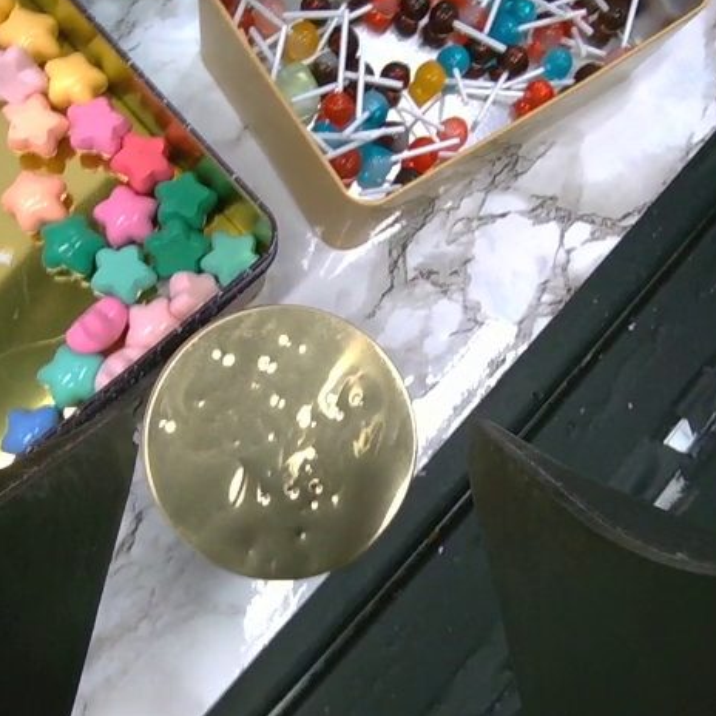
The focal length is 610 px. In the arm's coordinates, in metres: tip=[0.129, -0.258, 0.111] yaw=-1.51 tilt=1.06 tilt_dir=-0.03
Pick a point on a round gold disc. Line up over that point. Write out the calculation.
Round gold disc: at (280, 442)
Spot straight below the gripper: (283, 441)
Offset right in the image ≈ -0.001 m
Offset up in the image ≈ 0.000 m
Image right, in the arm's axes = (cos(yaw), sin(yaw)) = (cos(-1.51), sin(-1.51)) = (0.061, -0.998)
Image up, in the arm's axes = (-sin(yaw), cos(yaw)) = (0.998, 0.061)
Move = offset right × image right + offset up × image up = -0.001 × (0.061, -0.998) + 0.000 × (0.998, 0.061) = (0.000, 0.001) m
New position = tip + move = (0.129, -0.258) + (0.000, 0.001) = (0.129, -0.257) m
Length of the move = √(0.000² + 0.001²) = 0.001 m
Lined up already (within 0.02 m)? 0.001 < 0.02, so yes
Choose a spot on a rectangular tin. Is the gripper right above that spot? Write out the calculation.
Rectangular tin: at (273, 138)
Spot straight below the gripper: (283, 441)
Offset right in the image ≈ -0.001 m
Offset up in the image ≈ 0.122 m
Image right, in the arm's axes = (cos(yaw), sin(yaw)) = (cos(-1.51), sin(-1.51)) = (0.061, -0.998)
Image up, in the arm's axes = (-sin(yaw), cos(yaw)) = (0.998, 0.061)
Move = offset right × image right + offset up × image up = -0.001 × (0.061, -0.998) + 0.122 × (0.998, 0.061) = (0.122, 0.008) m
New position = tip + move = (0.129, -0.258) + (0.122, 0.008) = (0.251, -0.250) m
Length of the move = √(0.122² + 0.008²) = 0.122 m
Lined up (within 0.02 m)? 0.122 ≥ 0.02, so no
